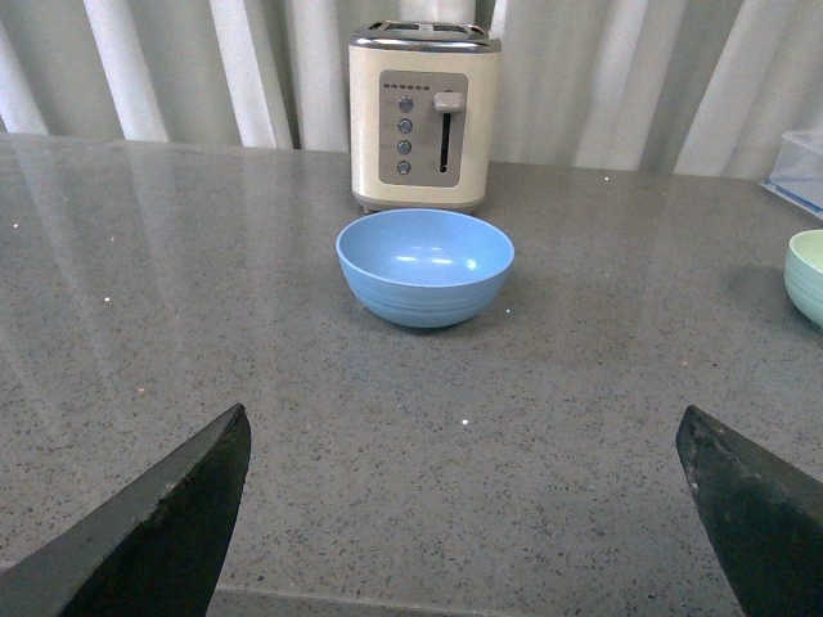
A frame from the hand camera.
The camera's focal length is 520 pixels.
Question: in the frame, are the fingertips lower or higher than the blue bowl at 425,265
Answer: lower

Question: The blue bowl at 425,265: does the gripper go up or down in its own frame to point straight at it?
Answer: down

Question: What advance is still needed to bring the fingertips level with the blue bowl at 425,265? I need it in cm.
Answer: 34.1 centimetres

